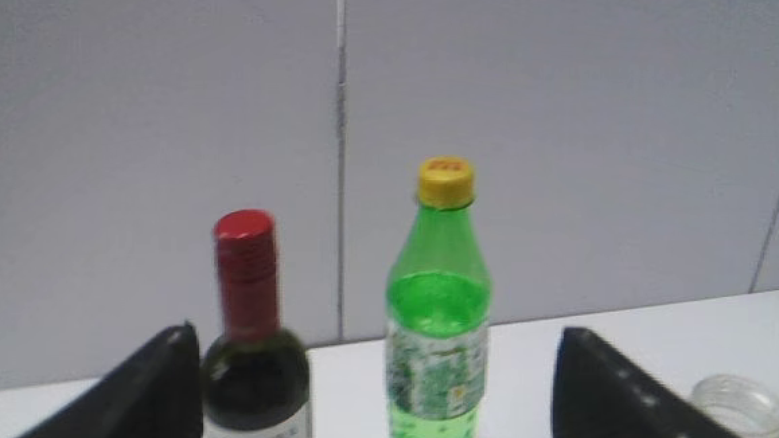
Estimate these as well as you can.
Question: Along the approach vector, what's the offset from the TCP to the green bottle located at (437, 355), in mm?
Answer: approximately 205 millimeters

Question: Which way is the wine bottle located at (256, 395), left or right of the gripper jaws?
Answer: left

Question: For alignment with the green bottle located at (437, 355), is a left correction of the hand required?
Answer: no

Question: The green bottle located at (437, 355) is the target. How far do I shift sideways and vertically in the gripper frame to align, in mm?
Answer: right 37 millimeters, down 132 millimeters

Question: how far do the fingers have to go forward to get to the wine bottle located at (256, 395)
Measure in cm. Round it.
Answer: approximately 16 centimeters

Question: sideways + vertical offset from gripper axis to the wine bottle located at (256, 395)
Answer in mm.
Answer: left 54 millimeters, down 125 millimeters

